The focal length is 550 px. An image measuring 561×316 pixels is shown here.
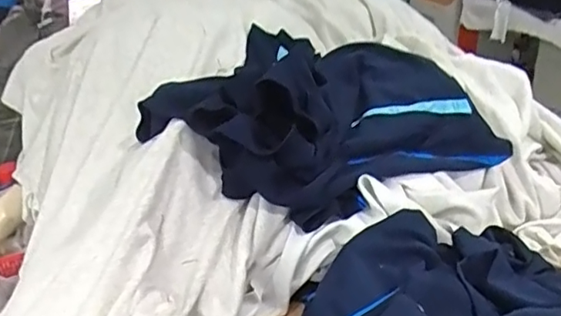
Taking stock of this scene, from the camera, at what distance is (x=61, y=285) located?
76.0cm

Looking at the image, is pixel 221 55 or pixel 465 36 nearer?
pixel 221 55

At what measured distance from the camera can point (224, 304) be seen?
731mm

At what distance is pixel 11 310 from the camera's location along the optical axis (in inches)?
31.46

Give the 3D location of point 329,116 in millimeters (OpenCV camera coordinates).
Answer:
(75, -63, 833)

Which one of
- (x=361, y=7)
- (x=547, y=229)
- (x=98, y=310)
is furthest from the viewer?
(x=361, y=7)

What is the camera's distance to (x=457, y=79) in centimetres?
94.7

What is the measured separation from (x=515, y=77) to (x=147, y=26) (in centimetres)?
70.9

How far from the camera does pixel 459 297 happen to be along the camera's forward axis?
559 millimetres

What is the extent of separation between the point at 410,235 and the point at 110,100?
644mm

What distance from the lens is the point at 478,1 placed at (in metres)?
2.372

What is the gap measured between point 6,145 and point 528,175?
6.822 feet

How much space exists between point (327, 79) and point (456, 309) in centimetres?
51.3

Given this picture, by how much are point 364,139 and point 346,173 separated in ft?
0.251

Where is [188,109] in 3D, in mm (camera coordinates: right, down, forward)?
(-136, -71, 806)

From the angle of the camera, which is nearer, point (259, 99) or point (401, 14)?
point (259, 99)

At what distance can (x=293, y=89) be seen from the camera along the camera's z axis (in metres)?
0.781

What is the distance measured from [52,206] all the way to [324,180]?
51.1 centimetres

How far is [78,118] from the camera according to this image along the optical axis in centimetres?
105.7

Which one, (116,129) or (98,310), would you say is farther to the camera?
(116,129)

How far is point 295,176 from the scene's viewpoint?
2.561 feet

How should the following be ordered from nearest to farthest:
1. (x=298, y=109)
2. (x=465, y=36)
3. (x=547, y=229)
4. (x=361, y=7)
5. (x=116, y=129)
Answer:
1. (x=298, y=109)
2. (x=547, y=229)
3. (x=116, y=129)
4. (x=361, y=7)
5. (x=465, y=36)

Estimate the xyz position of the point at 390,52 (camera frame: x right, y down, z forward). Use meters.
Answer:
(0.196, -0.189, 0.975)
